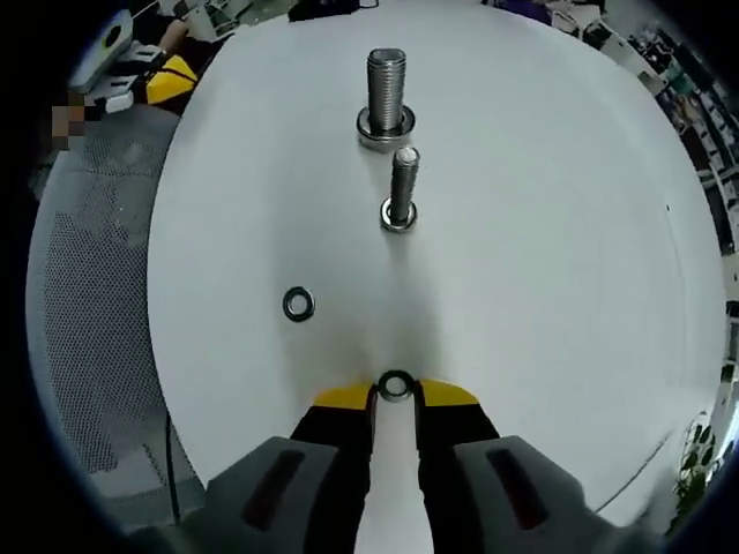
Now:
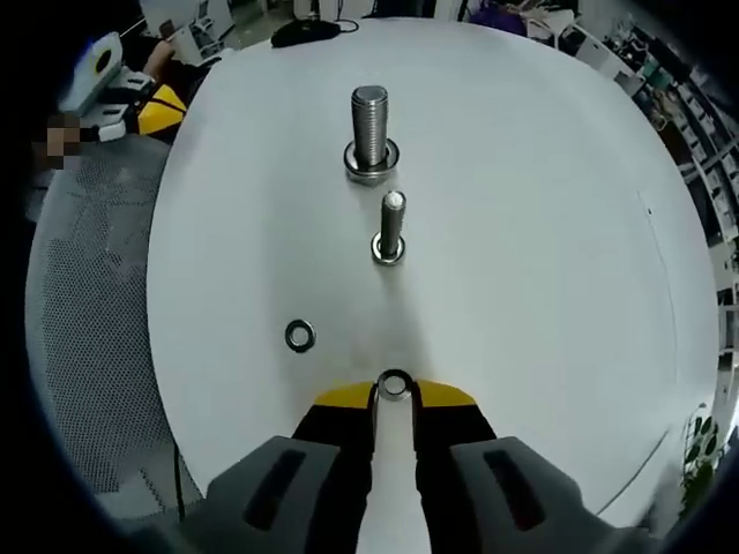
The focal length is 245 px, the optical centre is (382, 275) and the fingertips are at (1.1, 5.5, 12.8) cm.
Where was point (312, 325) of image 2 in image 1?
[311, 293]
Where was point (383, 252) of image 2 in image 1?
[393, 217]
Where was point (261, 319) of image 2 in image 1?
[261, 290]
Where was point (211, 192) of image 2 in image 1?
[219, 160]
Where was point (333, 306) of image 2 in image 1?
[335, 274]
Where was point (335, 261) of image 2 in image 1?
[341, 227]
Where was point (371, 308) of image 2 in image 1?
[376, 278]
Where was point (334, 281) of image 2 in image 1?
[338, 248]
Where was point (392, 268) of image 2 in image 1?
[401, 235]
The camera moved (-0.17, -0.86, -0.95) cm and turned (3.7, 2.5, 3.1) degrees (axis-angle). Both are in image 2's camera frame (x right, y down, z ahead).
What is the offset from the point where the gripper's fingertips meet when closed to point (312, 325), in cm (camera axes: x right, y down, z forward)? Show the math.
Same point in image 1: (311, 293)
Lens distortion: too large to triangulate
Estimated depth ≈ 13.7 cm
Right of the camera ≈ -4.1 cm
Down from the camera ≈ 2.9 cm
Offset = (right, down, depth) - fingertips = (-4.1, 2.9, 13.7) - (1.1, 5.5, 12.8) = (-5.2, -2.6, 0.9) cm
Between the fingers? no
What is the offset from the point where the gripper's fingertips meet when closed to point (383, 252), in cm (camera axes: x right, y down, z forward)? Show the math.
Same point in image 1: (393, 217)
Lens distortion: small
Without the rotation = (393, 217) rotated by (-3.7, -2.5, -3.1) degrees = (380, 233)
Parallax in y = 233 - 252 = -19 px
Pixels from centre = 233 - 275 = -42 px
Depth = (focal length × move down - pixels from centre × move ahead) / parallax = (245 × (-0.86) - (-42) × (-0.95)) / (-19) = (-210.7 - 39.9) / (-19) = -250.6 / (-19) = 13.2 cm
Right of the camera = (x - centre x) × depth / focal length = (383 - 382) × 13.2 / 245 = 0.1 cm
Down from the camera = (y - centre y) × depth / focal length = (252 - 275) × 13.2 / 245 = -1.2 cm
Offset = (right, down, depth) - fingertips = (0.1, -1.2, 13.2) - (1.1, 5.5, 12.8) = (-1.0, -6.7, 0.4) cm
Between the fingers? no
